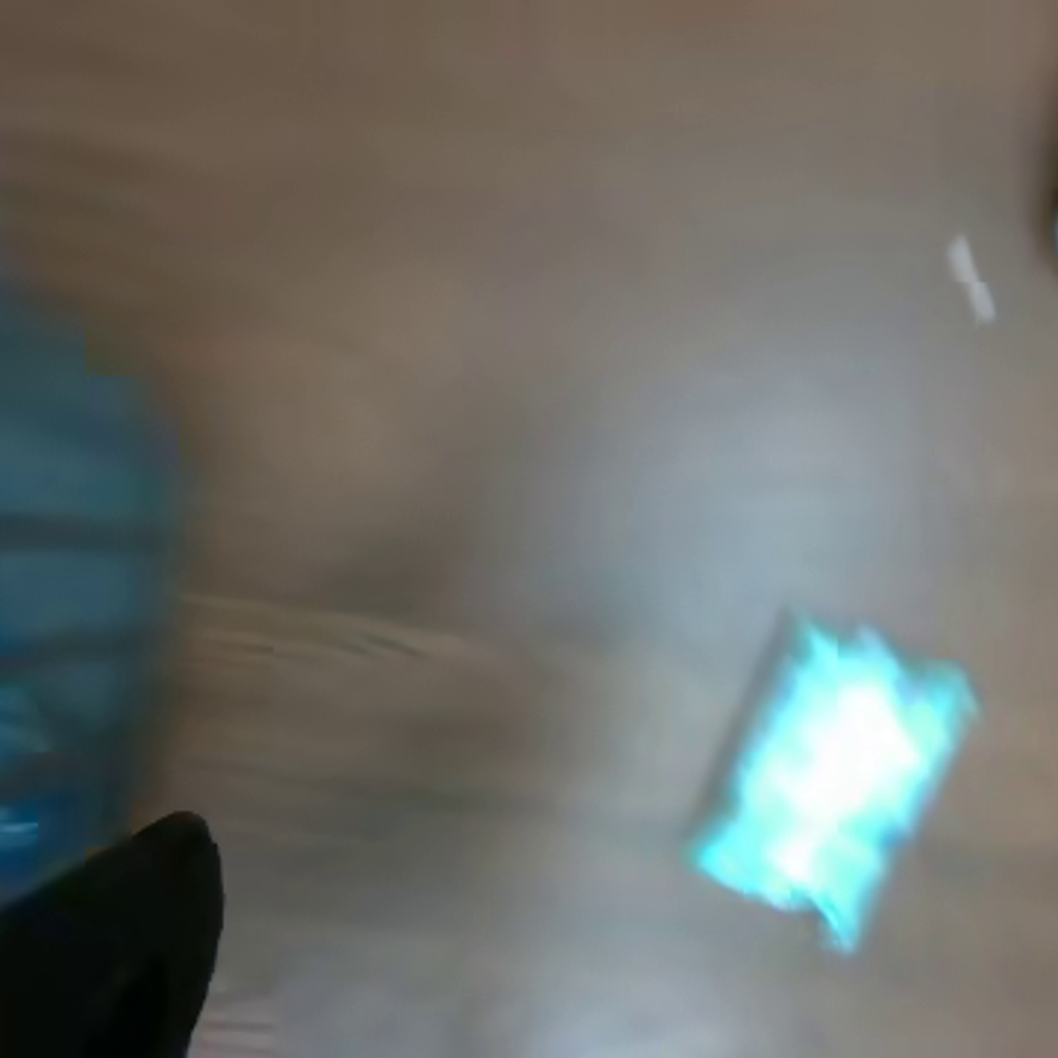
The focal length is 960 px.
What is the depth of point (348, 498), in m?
0.433
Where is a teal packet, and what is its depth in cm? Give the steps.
Position in the image: (862, 709)
Edge pixels: (769, 902), (895, 650)
Span in the image = sqrt((895 - 769)**2 + (902 - 650)**2) = 282 px
True span ~ 12.3 cm
Distance = focal length * true span / span in the image = 960 * 12.3 / 282 = 41.9 cm
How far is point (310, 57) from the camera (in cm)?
44.1
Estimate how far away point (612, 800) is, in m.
0.437
